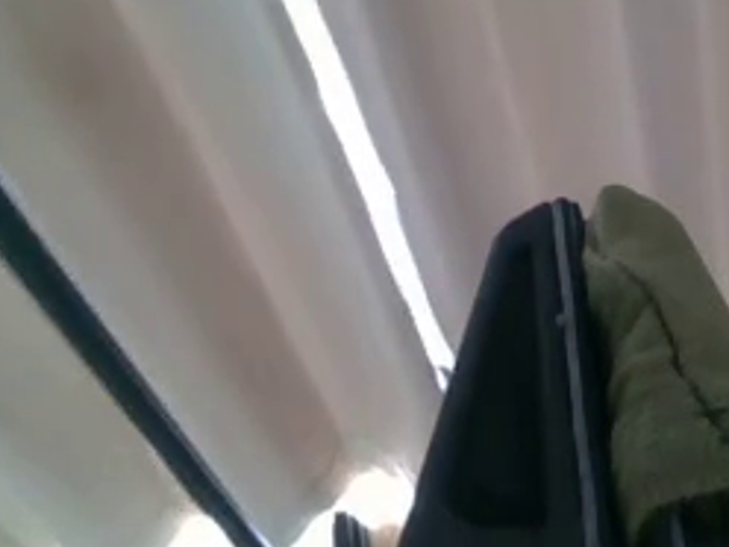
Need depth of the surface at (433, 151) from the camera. 72.8 centimetres
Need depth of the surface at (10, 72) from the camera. 66.0 centimetres
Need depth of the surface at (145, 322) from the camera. 83.0 centimetres
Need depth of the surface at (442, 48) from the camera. 67.8 centimetres
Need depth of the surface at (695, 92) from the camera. 72.7 centimetres
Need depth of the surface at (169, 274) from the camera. 81.7 centimetres
